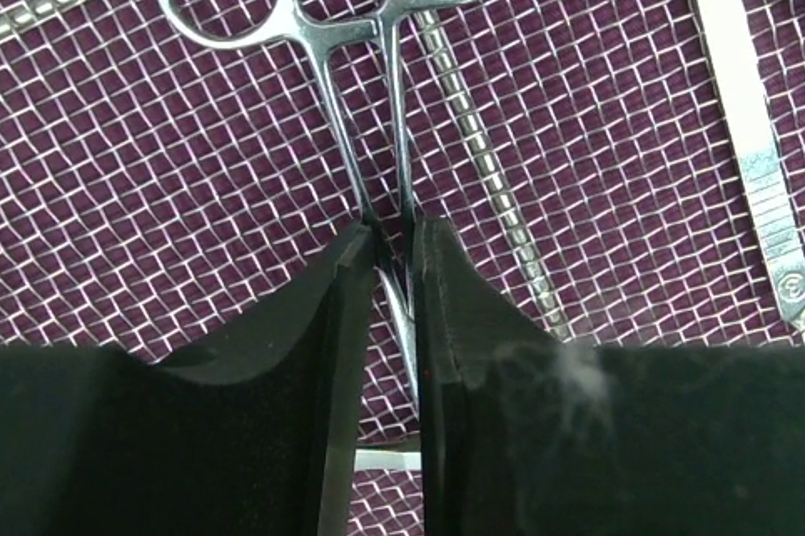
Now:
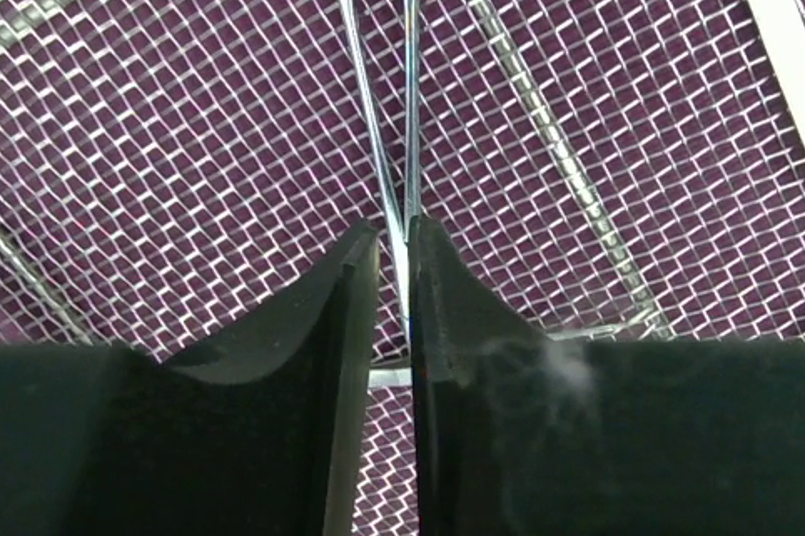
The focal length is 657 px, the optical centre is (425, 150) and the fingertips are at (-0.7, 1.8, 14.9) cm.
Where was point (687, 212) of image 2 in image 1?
[644, 322]
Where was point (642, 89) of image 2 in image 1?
[614, 197]
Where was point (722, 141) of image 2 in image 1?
[685, 254]
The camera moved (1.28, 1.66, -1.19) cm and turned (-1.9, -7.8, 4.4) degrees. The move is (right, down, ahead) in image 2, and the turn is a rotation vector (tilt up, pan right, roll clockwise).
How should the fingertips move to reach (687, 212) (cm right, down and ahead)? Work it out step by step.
Same point in image 1: (644, 322)
Lens distortion: small
Without the rotation = (644, 322) rotated by (1.9, 7.8, -4.4) degrees = (759, 287)
Parallax in y = 287 - 212 = 75 px
Pixels from centre = 287 - 150 = 137 px
Depth = (focal length * move down - pixels from centre * move ahead) / parallax = (657 * 1.66 - 137 * (-1.19)) / 75 = (1090.62 - (-163.03)) / 75 = 1253.65 / 75 = 16.7 cm
Right of the camera = (x - centre x) * depth / focal length = (687 - 425) * 16.7 / 657 = 6.7 cm
Down from the camera = (y - centre y) * depth / focal length = (212 - 150) * 16.7 / 657 = 1.6 cm
Offset = (right, down, depth) - fingertips = (6.7, 1.6, 16.7) - (-0.7, 1.8, 14.9) = (7.4, -0.2, 1.8) cm
If I closed now, would that point be between the fingertips? no
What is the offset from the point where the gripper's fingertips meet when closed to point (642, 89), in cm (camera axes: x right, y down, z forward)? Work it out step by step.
Same point in image 1: (614, 197)
Lens distortion: small
Without the rotation = (614, 197) rotated by (1.9, 7.8, -4.4) degrees = (717, 158)
Parallax in x = 717 - 642 = 75 px
Pixels from centre = 717 - 425 = 292 px
Depth = (focal length * move right - pixels from centre * move ahead) / parallax = (657 * 1.28 - 292 * (-1.19)) / 75 = (840.96 - (-347.48)) / 75 = 1188.44 / 75 = 15.8 cm
Right of the camera = (x - centre x) * depth / focal length = (642 - 425) * 15.8 / 657 = 5.2 cm
Down from the camera = (y - centre y) * depth / focal length = (89 - 150) * 15.8 / 657 = -1.5 cm
Offset = (right, down, depth) - fingertips = (5.2, -1.5, 15.8) - (-0.7, 1.8, 14.9) = (5.9, -3.3, 0.9) cm
If I closed now, would that point be between the fingertips? no
